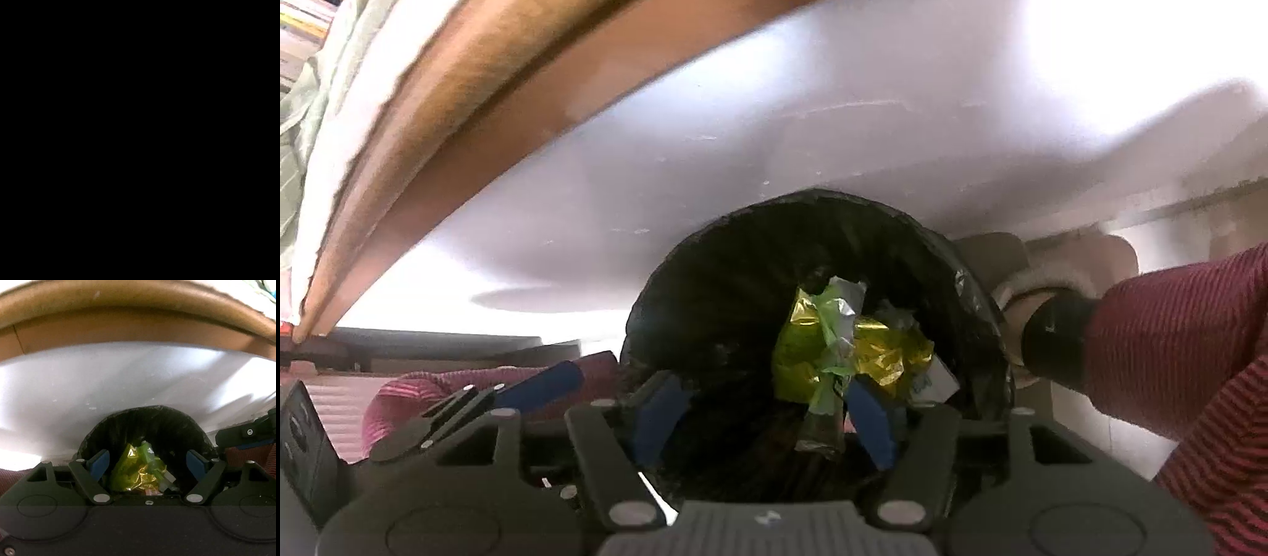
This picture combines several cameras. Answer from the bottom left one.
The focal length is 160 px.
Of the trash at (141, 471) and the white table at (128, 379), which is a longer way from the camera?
It's the trash.

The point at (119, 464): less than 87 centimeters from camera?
Yep.

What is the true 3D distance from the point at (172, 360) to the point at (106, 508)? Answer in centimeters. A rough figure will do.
I'd say 19 centimeters.

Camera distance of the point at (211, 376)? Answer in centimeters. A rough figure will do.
Approximately 26 centimeters.

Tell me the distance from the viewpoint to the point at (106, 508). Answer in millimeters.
55 millimeters or so.

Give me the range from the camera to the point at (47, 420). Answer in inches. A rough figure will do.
Looks like 10 inches.

